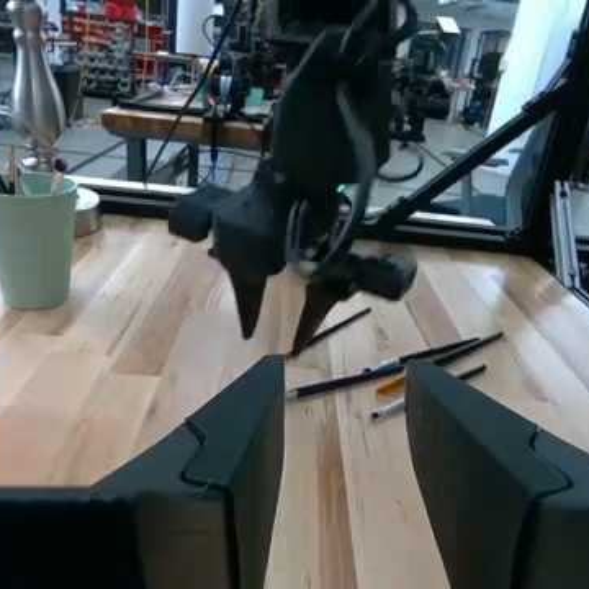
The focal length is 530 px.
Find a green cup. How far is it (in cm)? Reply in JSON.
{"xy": [28, 220], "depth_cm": 43.4}
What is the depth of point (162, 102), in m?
2.192
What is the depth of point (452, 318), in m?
0.563
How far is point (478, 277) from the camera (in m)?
0.681
